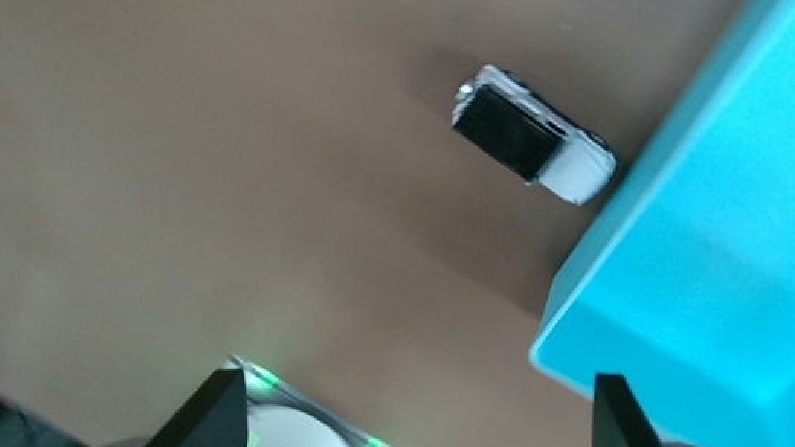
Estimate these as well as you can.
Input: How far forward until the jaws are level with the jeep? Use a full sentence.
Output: The remaining forward travel before the fingers are even with the jeep is 253 mm.
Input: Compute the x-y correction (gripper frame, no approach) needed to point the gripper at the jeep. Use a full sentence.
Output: The alignment correction needed for the jeep in the end effector's frame is 59 mm right and 55 mm up.
